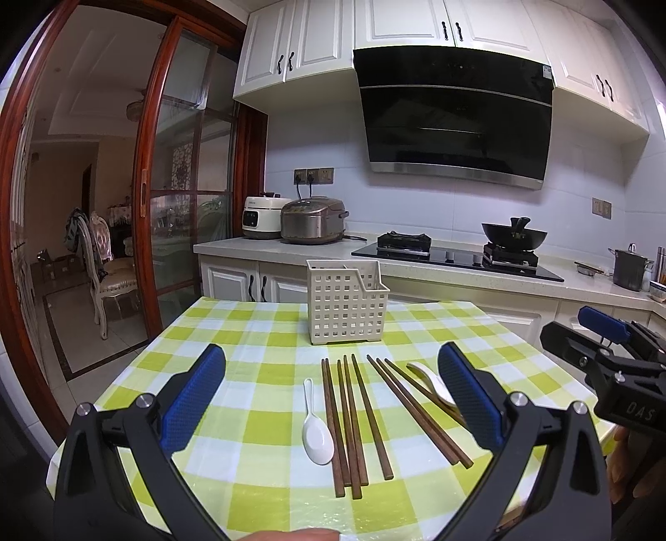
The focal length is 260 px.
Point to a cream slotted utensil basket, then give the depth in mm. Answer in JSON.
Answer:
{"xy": [347, 301], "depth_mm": 457}

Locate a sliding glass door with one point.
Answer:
(183, 199)

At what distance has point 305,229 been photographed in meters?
1.105

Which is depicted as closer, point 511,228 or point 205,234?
point 511,228

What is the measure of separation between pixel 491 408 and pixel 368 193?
1.375 m

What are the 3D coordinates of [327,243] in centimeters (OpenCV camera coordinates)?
(-2.2, -13.9, 116.8)

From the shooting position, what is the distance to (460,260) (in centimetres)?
83.8

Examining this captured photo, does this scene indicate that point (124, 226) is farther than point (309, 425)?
Yes

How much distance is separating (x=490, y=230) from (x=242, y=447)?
104.8 centimetres

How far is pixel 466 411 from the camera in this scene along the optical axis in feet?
0.258

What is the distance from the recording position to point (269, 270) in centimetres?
98.7

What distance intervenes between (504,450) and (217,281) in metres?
1.235

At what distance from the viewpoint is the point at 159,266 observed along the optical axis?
42.49 inches

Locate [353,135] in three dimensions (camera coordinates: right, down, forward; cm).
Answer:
(11.7, -78.0, 129.6)

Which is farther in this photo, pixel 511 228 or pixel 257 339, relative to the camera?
pixel 511 228

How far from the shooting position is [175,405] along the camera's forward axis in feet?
0.217

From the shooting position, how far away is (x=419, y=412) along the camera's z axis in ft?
0.958

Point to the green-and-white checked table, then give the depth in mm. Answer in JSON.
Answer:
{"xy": [258, 333], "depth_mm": 505}

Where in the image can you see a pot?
[629,268]

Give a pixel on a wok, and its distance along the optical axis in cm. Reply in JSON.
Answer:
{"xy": [514, 236], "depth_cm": 77.0}

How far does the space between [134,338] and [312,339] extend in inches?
80.57

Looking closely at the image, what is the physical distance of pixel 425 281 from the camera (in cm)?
76.0
